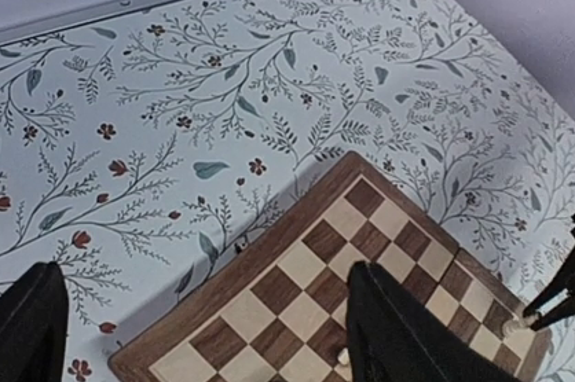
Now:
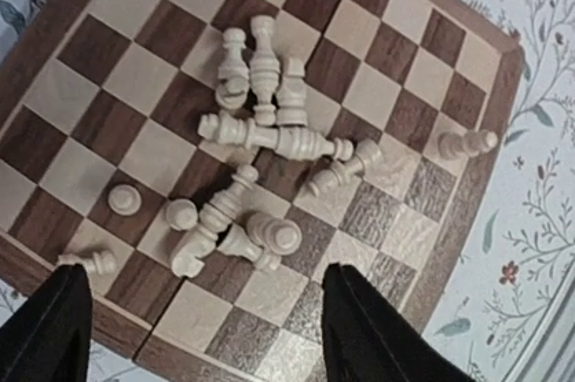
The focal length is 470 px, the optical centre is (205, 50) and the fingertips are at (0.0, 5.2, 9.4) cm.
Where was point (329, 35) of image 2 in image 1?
[428, 306]
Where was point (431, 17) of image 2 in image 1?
[492, 304]
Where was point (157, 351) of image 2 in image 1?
out of view
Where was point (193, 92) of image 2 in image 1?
[337, 333]
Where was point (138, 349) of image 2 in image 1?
out of view
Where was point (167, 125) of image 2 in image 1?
[316, 351]
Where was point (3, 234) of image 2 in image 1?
out of view
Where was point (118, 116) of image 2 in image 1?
[285, 338]
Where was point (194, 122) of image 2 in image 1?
[335, 352]
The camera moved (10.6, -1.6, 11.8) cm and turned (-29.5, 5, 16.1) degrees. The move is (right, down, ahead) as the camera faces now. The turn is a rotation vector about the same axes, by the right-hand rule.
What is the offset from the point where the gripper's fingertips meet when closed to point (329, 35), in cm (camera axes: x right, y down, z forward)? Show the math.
Same point in image 1: (428, 306)
Lens distortion: too large to triangulate
Depth by eye: about 26.5 cm
Right of the camera: about 7.2 cm
Down from the camera: about -0.9 cm
Offset = (right, down, depth) - fingertips = (7.2, -0.9, 26.5) - (0.0, 5.2, 9.4) = (7.2, -6.1, 17.1) cm
Between the fingers? no
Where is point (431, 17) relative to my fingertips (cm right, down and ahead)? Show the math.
Same point in image 1: (492, 304)
Lens distortion: too large to triangulate
Depth by eye: about 27.8 cm
Right of the camera: about 14.5 cm
Down from the camera: about -2.2 cm
Offset = (right, down, depth) - fingertips = (14.5, -2.2, 27.8) - (0.0, 5.2, 9.4) = (14.5, -7.4, 18.4) cm
Between the fingers? no
